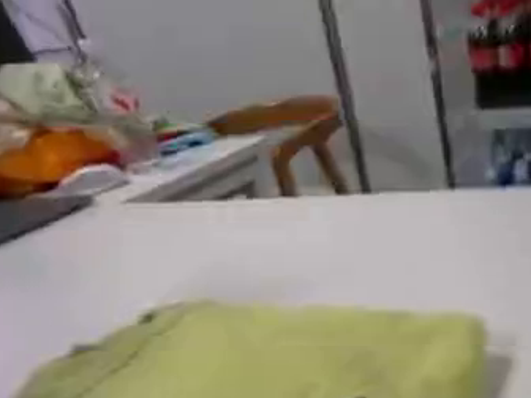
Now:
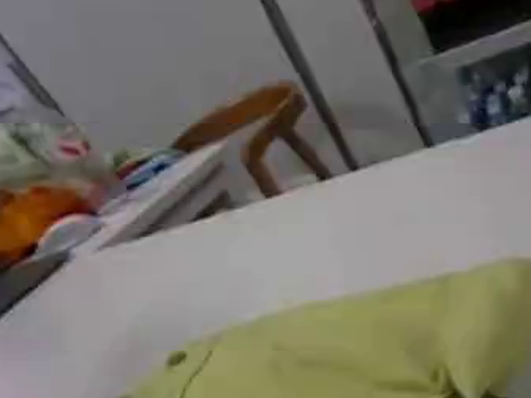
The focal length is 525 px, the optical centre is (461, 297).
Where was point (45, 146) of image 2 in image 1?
[96, 93]
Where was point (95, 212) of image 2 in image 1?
[125, 167]
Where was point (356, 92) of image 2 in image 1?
[390, 124]
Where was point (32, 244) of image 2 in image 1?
[54, 180]
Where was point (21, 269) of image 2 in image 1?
[36, 202]
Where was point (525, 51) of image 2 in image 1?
out of view
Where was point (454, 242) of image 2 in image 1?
[499, 274]
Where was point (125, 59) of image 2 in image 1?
[179, 36]
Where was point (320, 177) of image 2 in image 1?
[337, 192]
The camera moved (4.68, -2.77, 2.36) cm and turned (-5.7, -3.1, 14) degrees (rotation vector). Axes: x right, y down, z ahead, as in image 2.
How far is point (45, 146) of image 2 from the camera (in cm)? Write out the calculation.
Match in image 1: (96, 93)
Lens distortion: too large to triangulate
Depth by eye ≈ 87.6 cm
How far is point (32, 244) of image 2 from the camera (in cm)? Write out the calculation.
Match in image 1: (54, 180)
Lens distortion: too large to triangulate
Depth by eye ≈ 95.8 cm
